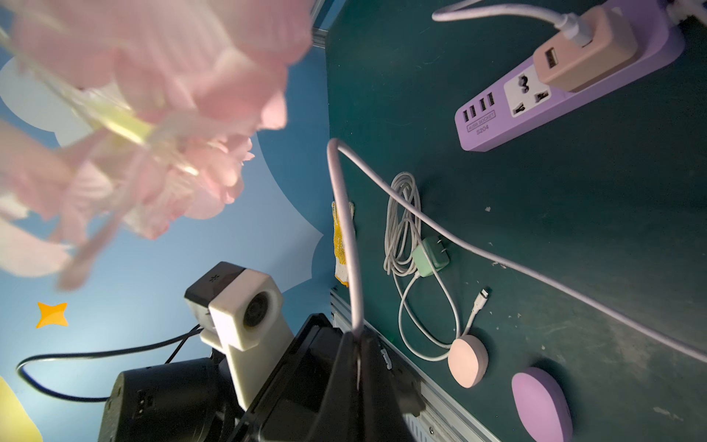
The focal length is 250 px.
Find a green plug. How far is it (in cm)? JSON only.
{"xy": [438, 255], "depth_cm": 35.1}
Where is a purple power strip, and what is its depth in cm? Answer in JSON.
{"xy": [492, 126], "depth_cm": 25.5}
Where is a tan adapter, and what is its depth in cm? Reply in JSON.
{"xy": [570, 66], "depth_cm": 16.9}
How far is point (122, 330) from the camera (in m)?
0.592
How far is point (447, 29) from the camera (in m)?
0.332
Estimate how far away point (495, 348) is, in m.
0.296
